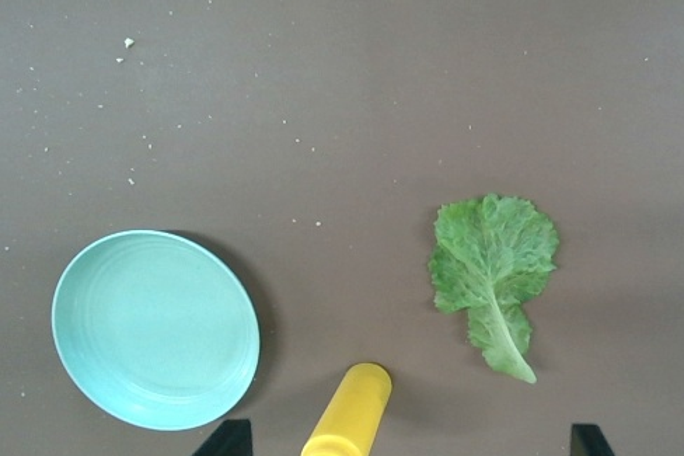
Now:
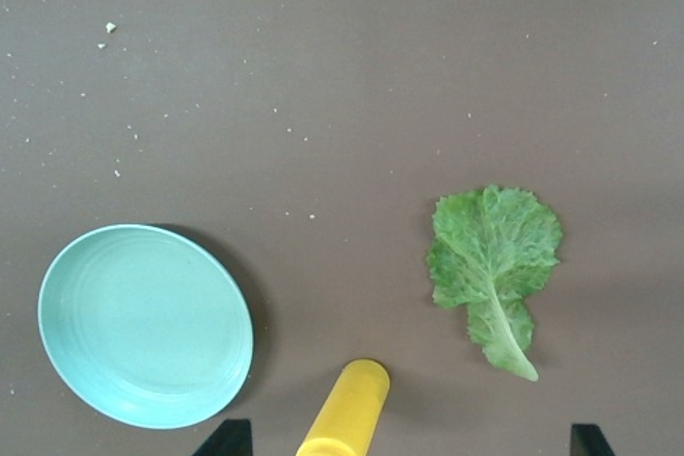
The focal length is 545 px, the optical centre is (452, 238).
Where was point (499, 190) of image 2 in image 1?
[498, 198]
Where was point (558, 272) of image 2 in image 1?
[555, 278]
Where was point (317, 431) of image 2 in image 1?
[322, 429]
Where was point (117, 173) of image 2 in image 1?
[131, 181]
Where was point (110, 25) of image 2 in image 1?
[128, 41]
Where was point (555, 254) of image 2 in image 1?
[552, 260]
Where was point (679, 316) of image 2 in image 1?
[672, 321]
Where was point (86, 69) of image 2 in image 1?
[104, 82]
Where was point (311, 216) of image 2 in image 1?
[318, 224]
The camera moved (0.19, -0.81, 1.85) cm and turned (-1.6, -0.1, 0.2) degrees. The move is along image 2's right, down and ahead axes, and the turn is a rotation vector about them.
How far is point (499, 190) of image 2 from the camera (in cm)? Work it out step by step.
In image 1: (498, 198)
Lens distortion: small
With the camera's turn undone = (498, 198) rotated by (1.6, 0.1, -0.2) degrees = (499, 182)
Parallax in y = 182 - 190 = -8 px, too small to triangulate
Depth by eye ≈ 46.5 cm
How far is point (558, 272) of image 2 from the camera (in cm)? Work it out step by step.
In image 1: (555, 278)
Lens distortion: small
With the camera's turn undone = (555, 278) rotated by (1.6, 0.1, -0.2) degrees = (556, 262)
Parallax in y = 262 - 272 = -10 px
Pixels from centre = 262 - 238 = 24 px
Depth = (focal length · move down - pixels from centre · move ahead) / parallax = (545 · (-0.81) - 24 · 1.85) / (-10) = (-441.45 - 44.4) / (-10) = -485.85 / (-10) = 48.6 cm
